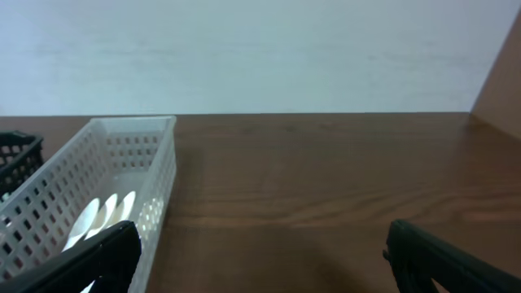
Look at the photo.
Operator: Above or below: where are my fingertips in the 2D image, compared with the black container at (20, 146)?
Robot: below
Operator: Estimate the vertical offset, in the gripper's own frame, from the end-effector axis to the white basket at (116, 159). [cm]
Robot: down by 11.4 centimeters
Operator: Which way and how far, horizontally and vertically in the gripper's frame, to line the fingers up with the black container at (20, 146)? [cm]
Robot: left by 31.2 centimeters, down by 7.2 centimeters
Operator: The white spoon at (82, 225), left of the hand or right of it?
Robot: left
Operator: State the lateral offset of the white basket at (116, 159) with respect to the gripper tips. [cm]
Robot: left by 21.7 centimeters
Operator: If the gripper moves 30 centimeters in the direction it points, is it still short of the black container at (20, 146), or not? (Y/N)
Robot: N
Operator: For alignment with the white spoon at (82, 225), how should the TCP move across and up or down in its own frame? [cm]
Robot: left by 20.9 centimeters, down by 14.4 centimeters
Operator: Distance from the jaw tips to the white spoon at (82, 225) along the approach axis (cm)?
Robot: about 17.0 centimeters
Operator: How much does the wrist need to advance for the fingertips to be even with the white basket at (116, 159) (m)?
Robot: about 0.282 meters
